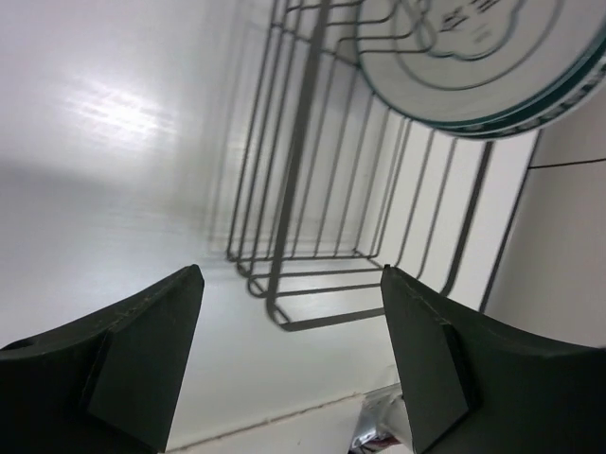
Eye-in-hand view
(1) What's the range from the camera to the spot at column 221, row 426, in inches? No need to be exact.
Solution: 15 inches
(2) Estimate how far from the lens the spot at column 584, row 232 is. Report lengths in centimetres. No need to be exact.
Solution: 86 centimetres
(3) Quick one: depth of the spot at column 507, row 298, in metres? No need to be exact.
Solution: 0.96 metres
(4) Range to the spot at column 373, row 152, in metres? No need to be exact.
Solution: 0.43 metres
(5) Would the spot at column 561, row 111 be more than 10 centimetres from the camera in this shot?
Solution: yes
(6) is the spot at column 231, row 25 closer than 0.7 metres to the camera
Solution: yes
